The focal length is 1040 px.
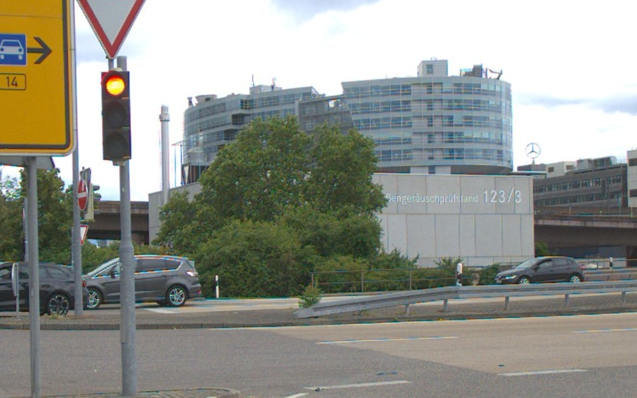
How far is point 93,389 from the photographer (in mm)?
12676

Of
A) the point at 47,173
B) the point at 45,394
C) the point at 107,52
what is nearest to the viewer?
the point at 107,52

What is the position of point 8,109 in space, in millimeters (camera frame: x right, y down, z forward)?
(-3006, -830, 9939)

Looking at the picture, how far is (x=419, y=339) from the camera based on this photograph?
20026 mm

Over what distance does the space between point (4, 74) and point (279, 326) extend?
1448 centimetres

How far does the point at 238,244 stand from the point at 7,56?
40795 millimetres

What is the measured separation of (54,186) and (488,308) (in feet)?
109

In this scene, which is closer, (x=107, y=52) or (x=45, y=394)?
(x=107, y=52)

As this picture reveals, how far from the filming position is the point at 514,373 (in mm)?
14160

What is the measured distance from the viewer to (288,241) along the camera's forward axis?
52.1m

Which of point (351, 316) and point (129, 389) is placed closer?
point (129, 389)

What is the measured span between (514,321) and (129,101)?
16049mm

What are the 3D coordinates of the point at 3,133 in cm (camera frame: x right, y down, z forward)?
(-306, -61, 993)

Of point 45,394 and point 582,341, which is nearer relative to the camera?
point 45,394

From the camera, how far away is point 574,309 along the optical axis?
27958 millimetres

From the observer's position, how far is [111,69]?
1068cm

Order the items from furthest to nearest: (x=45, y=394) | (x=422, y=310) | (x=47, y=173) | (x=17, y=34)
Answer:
(x=47, y=173) → (x=422, y=310) → (x=45, y=394) → (x=17, y=34)

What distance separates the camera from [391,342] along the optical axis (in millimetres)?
19384

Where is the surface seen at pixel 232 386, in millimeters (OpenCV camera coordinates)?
(-1087, 2259, 12985)

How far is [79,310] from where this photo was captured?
26.0m

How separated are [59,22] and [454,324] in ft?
51.7

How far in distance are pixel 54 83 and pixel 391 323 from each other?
15.6 m

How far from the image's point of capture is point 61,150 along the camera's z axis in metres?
10.1
